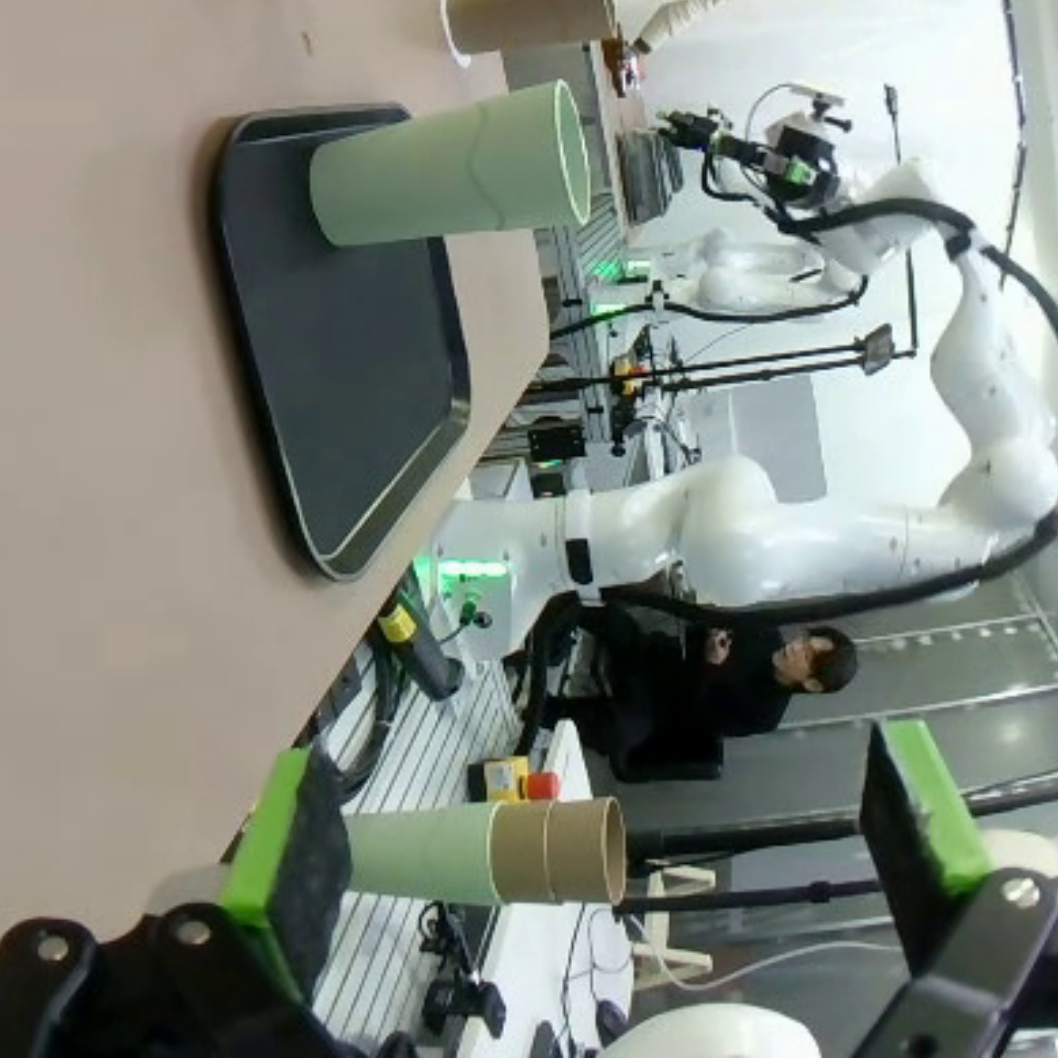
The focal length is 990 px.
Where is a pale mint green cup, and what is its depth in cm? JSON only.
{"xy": [501, 161], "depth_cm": 53.5}
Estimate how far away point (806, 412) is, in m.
2.57
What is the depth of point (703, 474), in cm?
106.9
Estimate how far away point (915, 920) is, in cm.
10.4
